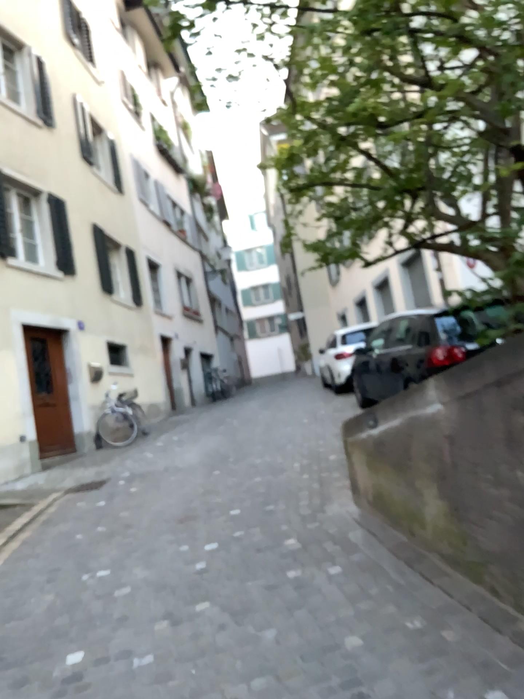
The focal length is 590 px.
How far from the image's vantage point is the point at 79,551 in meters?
4.61

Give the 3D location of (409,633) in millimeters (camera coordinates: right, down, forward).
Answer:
(662, 1297, 2631)

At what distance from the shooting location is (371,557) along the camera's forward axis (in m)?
3.50

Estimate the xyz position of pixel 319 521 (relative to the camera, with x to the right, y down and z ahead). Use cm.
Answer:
(42, 128, 420)

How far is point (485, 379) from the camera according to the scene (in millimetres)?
2814

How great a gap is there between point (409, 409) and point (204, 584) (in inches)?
63.2

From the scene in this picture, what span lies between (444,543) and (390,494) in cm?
67

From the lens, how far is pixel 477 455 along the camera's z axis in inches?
112

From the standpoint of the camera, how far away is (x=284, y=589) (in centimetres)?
328

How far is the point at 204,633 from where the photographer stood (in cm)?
298

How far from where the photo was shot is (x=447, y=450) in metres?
3.10

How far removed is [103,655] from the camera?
9.74 feet

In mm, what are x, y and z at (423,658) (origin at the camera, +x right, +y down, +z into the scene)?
(669, 1302, 2436)

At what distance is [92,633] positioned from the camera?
3.21 meters
